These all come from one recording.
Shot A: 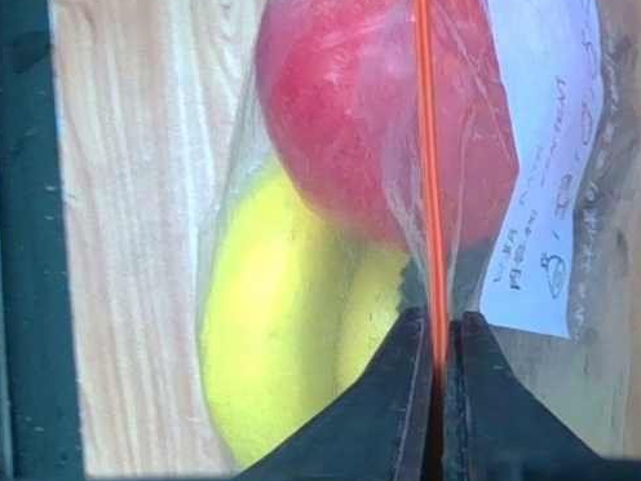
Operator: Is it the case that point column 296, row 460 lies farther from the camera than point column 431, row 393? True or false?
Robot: False
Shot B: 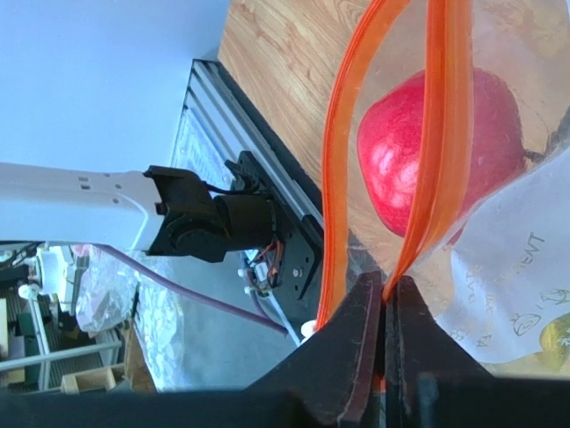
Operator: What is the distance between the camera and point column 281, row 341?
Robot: ~0.671 metres
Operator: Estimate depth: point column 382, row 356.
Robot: ~0.096 metres
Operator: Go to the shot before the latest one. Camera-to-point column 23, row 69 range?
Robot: ~0.405 metres
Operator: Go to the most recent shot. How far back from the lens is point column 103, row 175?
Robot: ~0.553 metres
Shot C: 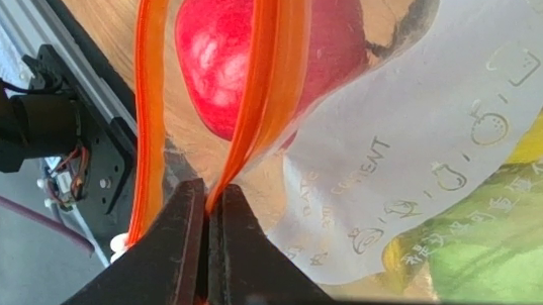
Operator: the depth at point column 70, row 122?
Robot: ~0.609 metres
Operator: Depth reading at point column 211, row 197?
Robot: ~0.134 metres
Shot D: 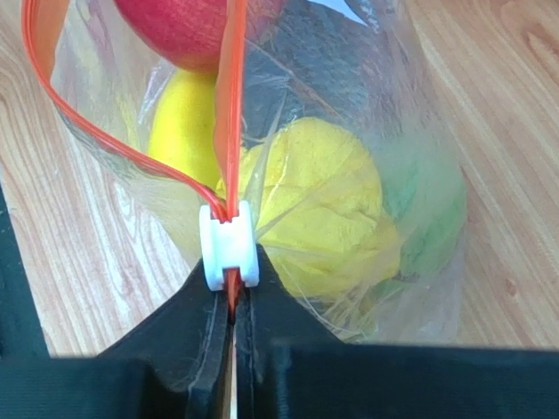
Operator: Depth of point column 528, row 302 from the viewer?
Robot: ~0.331 metres
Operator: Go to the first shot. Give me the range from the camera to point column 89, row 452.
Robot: ~0.361 metres
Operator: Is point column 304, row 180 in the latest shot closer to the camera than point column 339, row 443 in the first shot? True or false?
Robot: False
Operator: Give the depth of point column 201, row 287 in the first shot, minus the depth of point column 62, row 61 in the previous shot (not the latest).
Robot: -0.288 metres
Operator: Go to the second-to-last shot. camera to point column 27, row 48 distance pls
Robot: ~0.714 metres
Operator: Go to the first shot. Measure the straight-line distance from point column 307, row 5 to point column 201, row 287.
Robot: ~0.201 metres
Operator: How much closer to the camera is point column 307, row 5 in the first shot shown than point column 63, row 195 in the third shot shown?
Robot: 0.491 metres
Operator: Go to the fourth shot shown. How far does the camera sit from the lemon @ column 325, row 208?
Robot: ~0.195 metres
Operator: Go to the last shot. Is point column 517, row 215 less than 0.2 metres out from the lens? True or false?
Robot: False
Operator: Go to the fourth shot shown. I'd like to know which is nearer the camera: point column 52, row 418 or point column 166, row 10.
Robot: Point column 52, row 418
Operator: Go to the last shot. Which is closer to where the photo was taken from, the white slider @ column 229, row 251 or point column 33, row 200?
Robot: The white slider @ column 229, row 251
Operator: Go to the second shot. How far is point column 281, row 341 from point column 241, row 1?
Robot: ~0.417 metres
